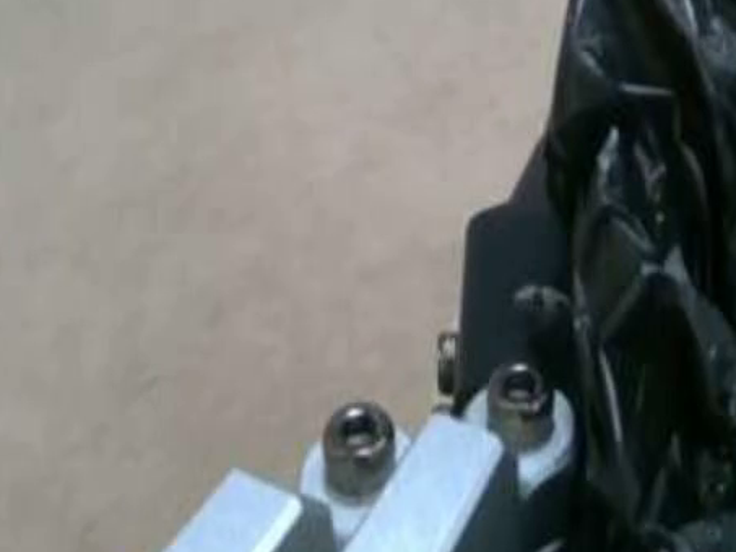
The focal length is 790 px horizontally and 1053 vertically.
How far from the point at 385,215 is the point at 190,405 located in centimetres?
19.9

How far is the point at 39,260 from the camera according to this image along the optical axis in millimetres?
765

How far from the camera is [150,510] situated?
58.5cm

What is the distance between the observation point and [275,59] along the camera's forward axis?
0.880 meters

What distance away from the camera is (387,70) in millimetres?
829

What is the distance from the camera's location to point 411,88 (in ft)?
2.645

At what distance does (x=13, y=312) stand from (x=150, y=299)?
12.1 centimetres

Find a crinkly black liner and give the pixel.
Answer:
[668,96]

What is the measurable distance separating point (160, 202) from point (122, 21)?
285 mm

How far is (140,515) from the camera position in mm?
585

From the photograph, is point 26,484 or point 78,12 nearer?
point 26,484

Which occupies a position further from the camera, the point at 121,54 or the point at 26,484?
the point at 121,54

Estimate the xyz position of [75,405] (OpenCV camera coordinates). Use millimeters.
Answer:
(-221, 73, 658)

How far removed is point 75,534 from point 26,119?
44.0 centimetres

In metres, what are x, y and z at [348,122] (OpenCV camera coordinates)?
(-0.017, -0.115, 0.794)

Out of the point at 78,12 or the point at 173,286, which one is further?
the point at 78,12

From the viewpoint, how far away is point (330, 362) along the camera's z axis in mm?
624

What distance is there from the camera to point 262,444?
592 mm
